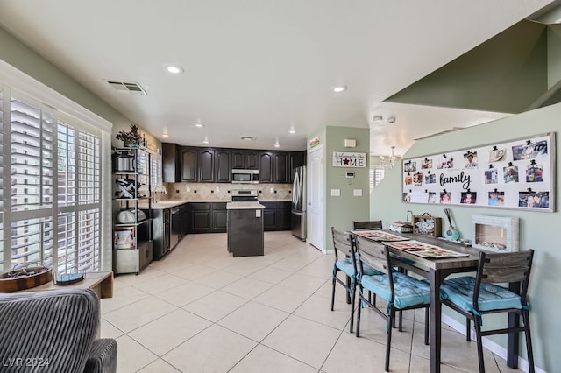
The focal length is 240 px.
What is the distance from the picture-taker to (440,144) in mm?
2369

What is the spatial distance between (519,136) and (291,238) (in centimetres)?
478

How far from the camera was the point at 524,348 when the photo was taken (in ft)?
5.40

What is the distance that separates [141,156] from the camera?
391 centimetres

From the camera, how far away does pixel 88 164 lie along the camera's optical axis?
9.35 feet

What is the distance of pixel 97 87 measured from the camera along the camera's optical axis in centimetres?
274

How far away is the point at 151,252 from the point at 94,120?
2212mm

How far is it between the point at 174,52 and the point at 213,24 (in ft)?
1.85

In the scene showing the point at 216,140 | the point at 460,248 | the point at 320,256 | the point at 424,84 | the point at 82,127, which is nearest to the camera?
the point at 460,248

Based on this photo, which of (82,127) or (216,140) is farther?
(216,140)

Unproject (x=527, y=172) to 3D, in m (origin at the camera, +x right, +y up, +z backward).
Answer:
(1.77, 0.10, -1.69)

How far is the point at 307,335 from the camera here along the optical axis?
6.62 ft

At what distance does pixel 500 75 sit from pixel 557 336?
3672 mm

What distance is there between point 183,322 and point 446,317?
2.50 m

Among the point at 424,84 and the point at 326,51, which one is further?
the point at 424,84

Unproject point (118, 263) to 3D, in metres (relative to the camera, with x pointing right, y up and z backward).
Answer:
(-2.29, -1.09, -3.34)

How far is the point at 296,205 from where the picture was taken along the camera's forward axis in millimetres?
6020

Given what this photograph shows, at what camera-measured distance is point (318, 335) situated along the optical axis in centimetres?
201

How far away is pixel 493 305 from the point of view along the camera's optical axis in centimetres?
151

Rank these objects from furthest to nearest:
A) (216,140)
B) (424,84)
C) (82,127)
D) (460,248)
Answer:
1. (216,140)
2. (424,84)
3. (82,127)
4. (460,248)

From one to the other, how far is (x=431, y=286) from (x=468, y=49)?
197 centimetres

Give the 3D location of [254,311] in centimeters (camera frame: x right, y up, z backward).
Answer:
(-27, -129, -242)

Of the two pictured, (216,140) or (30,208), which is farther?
(216,140)
